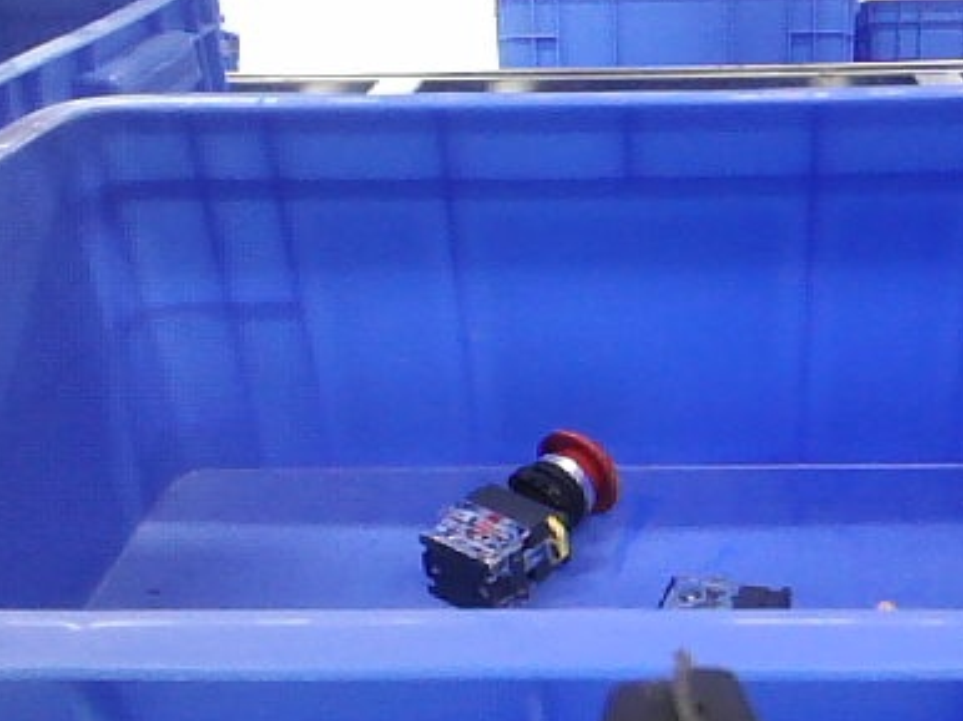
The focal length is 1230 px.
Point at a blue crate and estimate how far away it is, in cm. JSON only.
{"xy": [744, 11], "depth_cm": 145.9}
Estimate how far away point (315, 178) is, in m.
0.468
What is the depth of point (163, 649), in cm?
18.4
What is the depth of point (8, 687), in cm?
18.9
